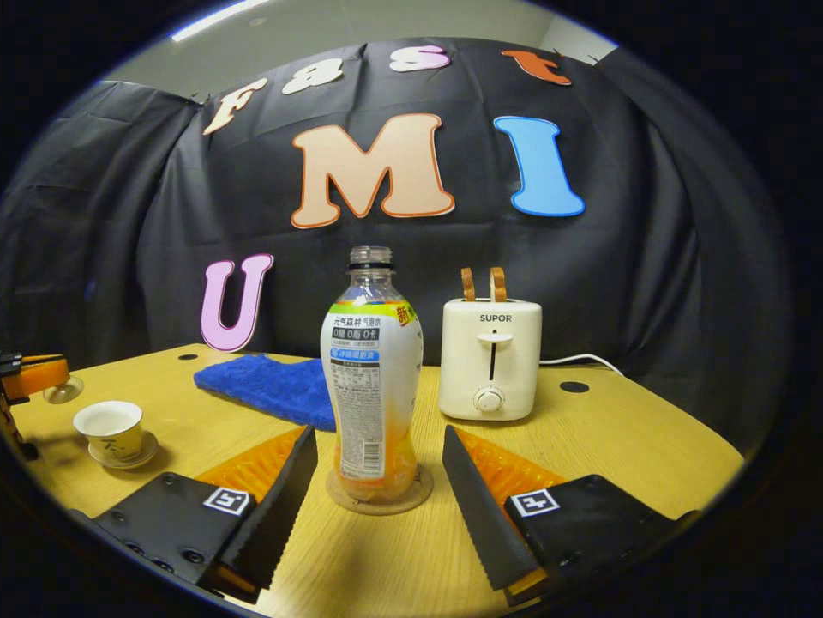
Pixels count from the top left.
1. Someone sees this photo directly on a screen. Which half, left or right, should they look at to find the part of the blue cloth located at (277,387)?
left
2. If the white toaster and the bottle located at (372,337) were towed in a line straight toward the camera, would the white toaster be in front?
no
